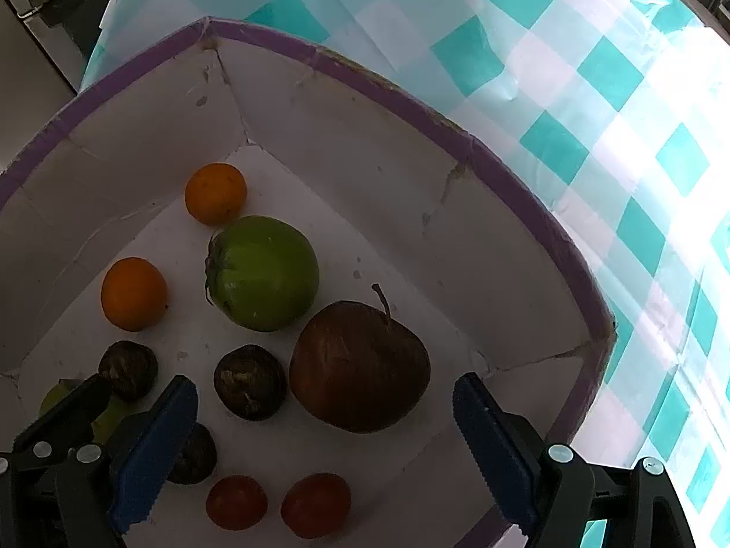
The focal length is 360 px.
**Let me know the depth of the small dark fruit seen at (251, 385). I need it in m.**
About 0.187 m

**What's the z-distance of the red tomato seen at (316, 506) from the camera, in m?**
About 0.165 m

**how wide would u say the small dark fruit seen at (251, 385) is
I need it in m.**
About 0.042 m

